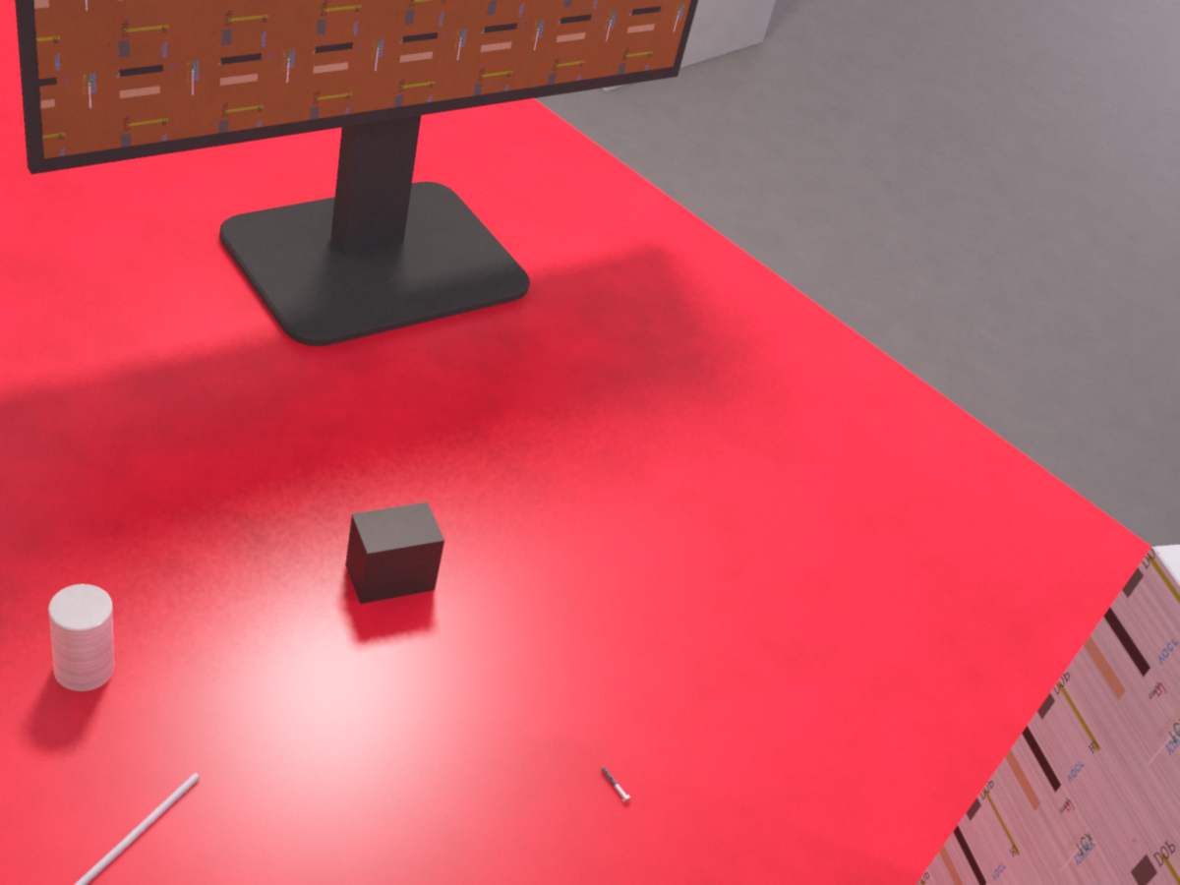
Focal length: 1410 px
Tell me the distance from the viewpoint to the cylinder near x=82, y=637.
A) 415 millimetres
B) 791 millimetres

B

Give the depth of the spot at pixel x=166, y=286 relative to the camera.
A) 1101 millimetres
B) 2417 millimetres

A

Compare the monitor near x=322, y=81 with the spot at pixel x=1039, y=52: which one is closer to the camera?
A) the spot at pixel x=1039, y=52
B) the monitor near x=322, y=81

B

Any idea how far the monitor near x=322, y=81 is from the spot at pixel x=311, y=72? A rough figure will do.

12 millimetres

